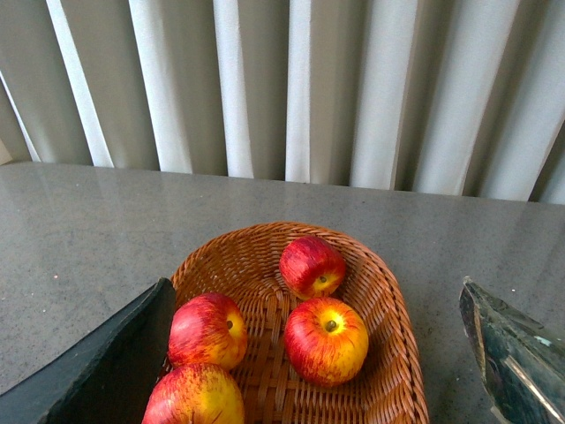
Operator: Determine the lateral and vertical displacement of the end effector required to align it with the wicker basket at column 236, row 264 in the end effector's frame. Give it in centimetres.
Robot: 6.4 cm left, 19.6 cm down
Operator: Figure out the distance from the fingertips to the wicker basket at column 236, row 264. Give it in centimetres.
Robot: 33.7 cm
